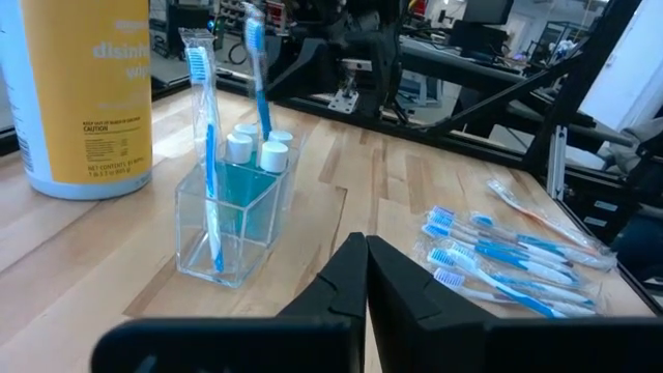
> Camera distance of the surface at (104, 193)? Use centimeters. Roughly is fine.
32 cm
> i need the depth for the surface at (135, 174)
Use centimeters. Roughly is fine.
34 cm
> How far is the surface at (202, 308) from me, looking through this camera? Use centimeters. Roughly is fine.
25 cm
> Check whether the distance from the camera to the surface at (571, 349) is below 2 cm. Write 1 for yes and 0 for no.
0
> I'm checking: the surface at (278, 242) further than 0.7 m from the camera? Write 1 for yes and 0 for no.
0
